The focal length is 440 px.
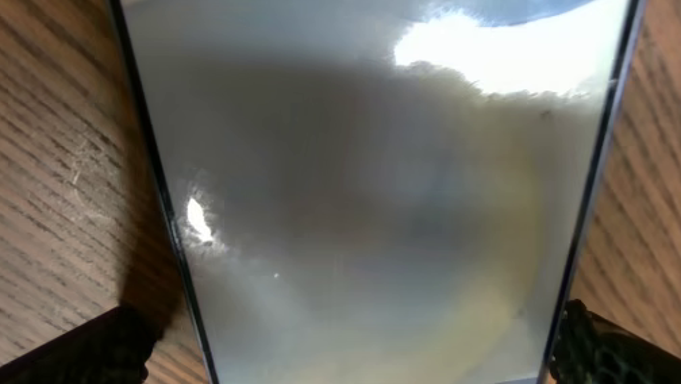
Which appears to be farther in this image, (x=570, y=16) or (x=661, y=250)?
(x=661, y=250)

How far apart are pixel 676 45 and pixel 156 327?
0.384 ft

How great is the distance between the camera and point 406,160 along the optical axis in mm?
79

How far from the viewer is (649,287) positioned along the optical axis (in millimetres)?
99

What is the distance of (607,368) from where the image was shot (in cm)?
7.8

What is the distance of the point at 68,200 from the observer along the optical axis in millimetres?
84

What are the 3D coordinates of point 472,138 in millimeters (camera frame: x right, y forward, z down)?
(23, 77, -10)

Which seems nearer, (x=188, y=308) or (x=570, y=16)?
(x=570, y=16)

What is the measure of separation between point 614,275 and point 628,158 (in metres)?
0.029

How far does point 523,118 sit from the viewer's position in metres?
0.076

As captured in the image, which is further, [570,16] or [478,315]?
[478,315]

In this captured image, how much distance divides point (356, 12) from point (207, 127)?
0.031 m

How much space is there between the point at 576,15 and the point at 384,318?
0.227 ft

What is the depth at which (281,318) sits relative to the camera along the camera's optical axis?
0.097 m

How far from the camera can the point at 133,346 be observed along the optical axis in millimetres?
95

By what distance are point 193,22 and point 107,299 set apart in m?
0.063

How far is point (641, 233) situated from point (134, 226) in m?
0.105

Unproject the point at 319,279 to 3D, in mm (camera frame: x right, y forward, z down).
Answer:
(-4, 92, 18)

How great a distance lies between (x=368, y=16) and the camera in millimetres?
67

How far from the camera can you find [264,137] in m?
0.076

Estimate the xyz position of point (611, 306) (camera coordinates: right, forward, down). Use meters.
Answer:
(0.064, 0.102, 0.027)
